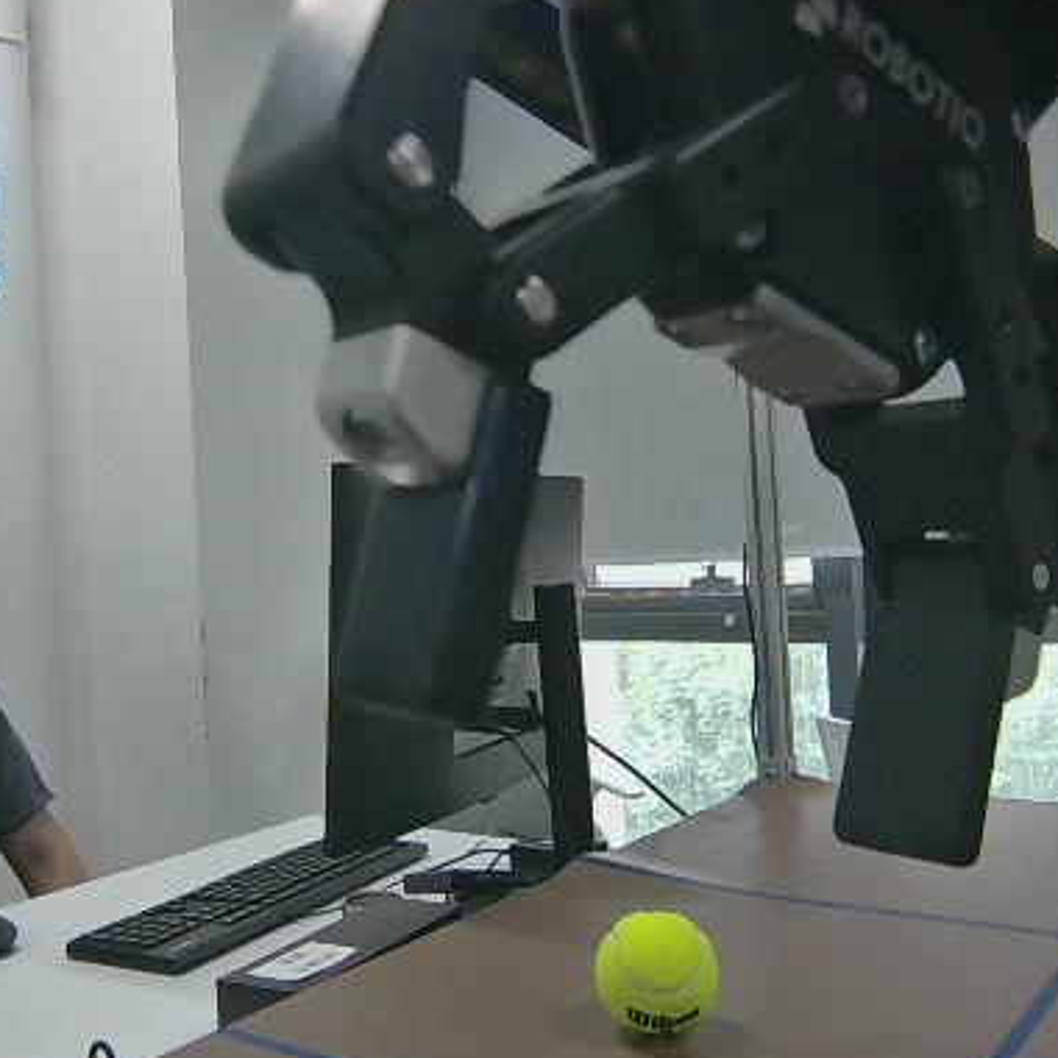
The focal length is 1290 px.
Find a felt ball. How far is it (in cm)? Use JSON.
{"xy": [652, 964], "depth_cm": 70.9}
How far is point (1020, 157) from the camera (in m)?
0.179
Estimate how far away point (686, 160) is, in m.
0.145
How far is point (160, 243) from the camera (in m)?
2.356
